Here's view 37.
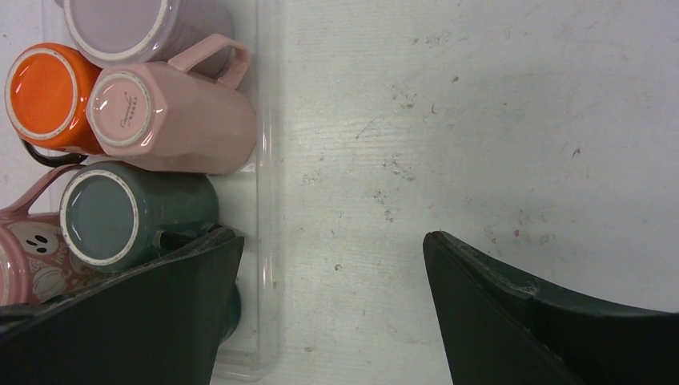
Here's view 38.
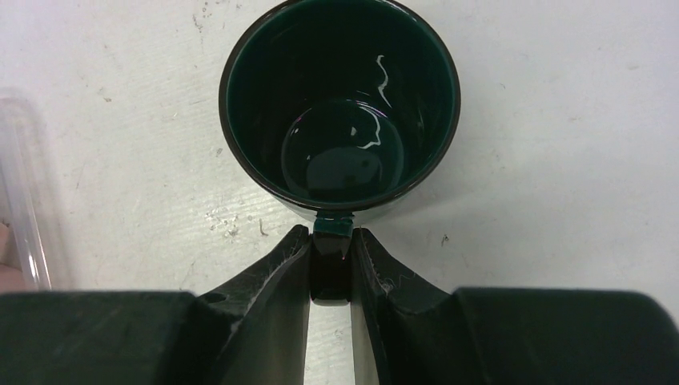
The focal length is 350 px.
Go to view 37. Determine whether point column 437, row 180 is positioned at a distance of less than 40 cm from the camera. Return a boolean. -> True
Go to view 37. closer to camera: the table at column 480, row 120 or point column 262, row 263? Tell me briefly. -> The table at column 480, row 120, it seems.
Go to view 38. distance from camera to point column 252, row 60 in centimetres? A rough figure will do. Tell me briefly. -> Depth: 14 cm.
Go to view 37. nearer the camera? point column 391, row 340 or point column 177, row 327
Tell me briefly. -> Point column 177, row 327 is closer.
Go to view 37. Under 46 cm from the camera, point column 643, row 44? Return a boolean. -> True
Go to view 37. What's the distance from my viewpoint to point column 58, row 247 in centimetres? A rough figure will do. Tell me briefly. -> Approximately 27 cm.
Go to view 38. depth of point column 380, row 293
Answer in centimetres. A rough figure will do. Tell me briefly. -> Roughly 8 cm from the viewpoint.
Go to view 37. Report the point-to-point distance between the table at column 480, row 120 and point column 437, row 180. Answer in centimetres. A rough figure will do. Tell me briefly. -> I get 6 cm.
